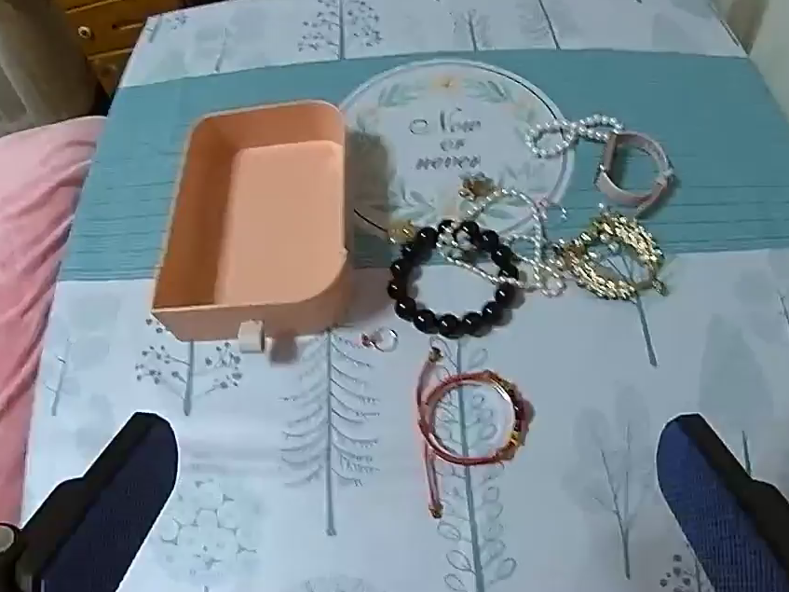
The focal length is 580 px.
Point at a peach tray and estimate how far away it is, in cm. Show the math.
Location: (255, 241)
Edges: (169, 223), (344, 217)
Size in the image = sqrt((344 - 169)^2 + (223 - 217)^2) = 175 px
Actual size: about 13.0 cm
Distance = focal length * actual size / size in the image = 580 * 13.0 / 175 = 43.1 cm
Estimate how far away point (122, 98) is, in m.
0.52
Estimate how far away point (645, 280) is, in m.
0.38
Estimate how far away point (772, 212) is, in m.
0.40
